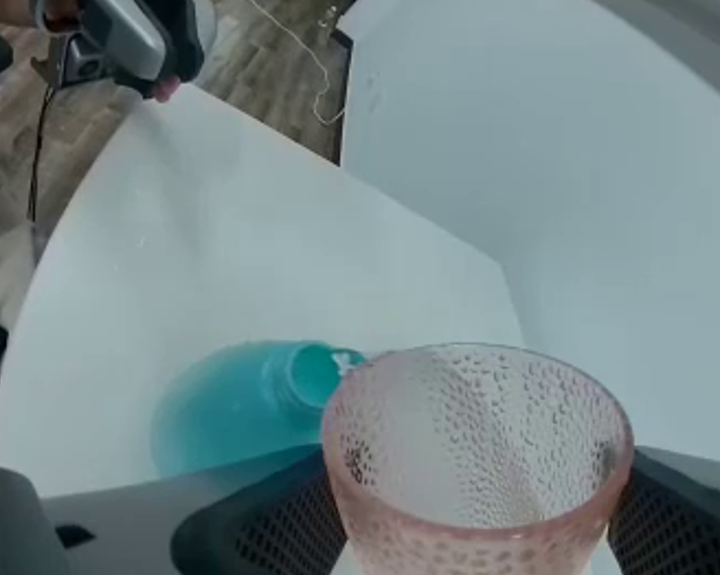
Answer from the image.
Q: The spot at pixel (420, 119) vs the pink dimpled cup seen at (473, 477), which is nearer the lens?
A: The pink dimpled cup seen at (473, 477), I think.
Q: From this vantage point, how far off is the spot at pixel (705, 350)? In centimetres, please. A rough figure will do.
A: 31 cm or so.
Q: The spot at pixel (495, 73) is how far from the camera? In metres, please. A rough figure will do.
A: 0.94 m from the camera.
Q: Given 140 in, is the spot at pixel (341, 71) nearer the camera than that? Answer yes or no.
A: yes
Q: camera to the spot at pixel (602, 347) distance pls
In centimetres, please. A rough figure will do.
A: 45 cm, roughly.
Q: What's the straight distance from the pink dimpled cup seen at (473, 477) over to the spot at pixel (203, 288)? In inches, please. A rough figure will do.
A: About 9 in apart.
